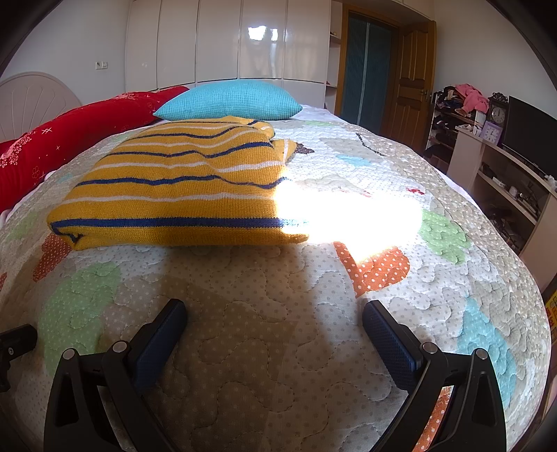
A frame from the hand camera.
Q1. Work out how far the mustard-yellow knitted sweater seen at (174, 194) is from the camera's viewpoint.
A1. 12.9 cm

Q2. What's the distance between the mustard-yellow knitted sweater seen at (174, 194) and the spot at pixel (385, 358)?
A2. 15.2 cm

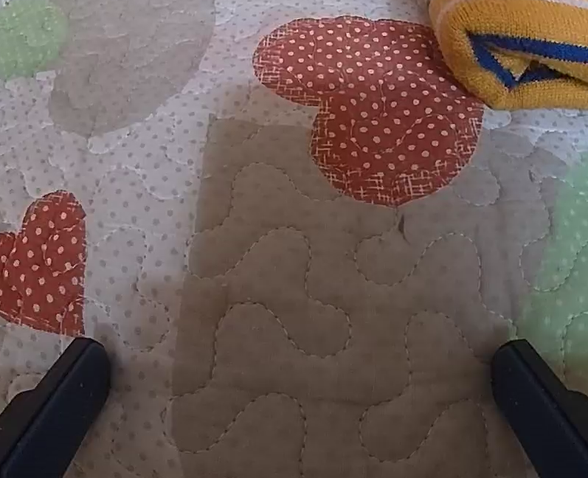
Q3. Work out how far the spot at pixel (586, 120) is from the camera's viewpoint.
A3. 14.4 cm

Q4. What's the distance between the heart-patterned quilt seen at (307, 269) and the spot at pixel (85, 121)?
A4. 10.2 cm

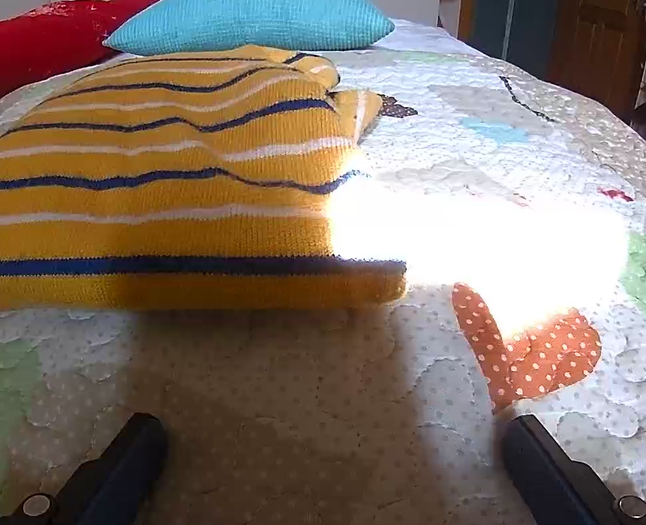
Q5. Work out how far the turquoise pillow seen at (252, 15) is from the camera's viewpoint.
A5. 51.9 cm

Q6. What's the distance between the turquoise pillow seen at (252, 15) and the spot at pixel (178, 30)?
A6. 11.4 cm

